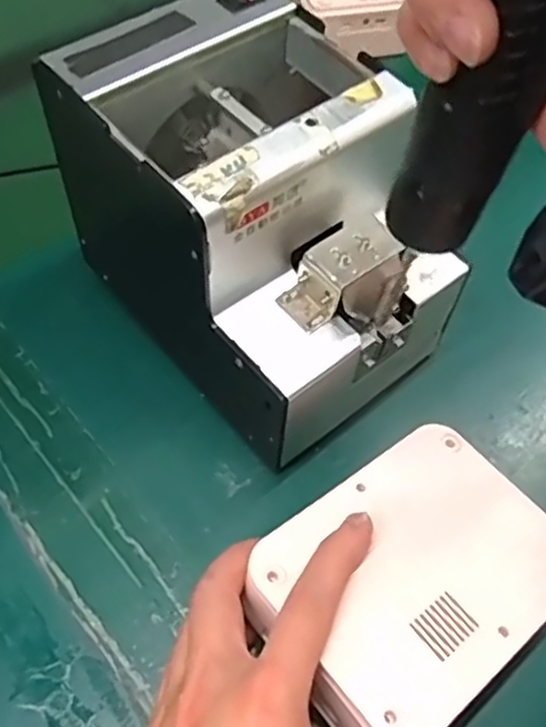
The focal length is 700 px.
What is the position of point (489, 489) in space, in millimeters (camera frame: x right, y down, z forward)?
(100, 58, 319)

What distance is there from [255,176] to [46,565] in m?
0.210

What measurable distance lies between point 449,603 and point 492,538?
0.039 meters

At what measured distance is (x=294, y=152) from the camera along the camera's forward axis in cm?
29.3

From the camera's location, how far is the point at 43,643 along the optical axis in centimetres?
32.1

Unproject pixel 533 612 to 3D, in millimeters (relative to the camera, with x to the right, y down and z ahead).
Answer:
(107, 102, 282)

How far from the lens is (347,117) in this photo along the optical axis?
305 mm

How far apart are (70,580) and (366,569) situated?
0.484ft

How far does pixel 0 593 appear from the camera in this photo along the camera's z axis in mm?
333

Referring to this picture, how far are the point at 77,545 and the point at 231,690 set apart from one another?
0.138m

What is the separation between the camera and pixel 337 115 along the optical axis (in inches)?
12.04

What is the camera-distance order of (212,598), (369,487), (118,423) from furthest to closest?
(118,423)
(369,487)
(212,598)

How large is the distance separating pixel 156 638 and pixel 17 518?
3.71 inches

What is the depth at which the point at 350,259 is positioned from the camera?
31.7 centimetres

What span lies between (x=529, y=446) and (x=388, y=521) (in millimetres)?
128

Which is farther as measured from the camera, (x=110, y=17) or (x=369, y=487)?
(x=110, y=17)

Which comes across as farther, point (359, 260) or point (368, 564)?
point (359, 260)

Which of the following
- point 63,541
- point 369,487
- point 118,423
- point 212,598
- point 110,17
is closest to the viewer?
point 212,598

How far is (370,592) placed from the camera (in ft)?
0.918

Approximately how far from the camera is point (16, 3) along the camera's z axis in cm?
74.4

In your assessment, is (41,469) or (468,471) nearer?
(468,471)

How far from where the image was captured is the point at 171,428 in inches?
15.07

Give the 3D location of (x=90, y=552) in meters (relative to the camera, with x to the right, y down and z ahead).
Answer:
(-0.090, 0.093, 0.346)
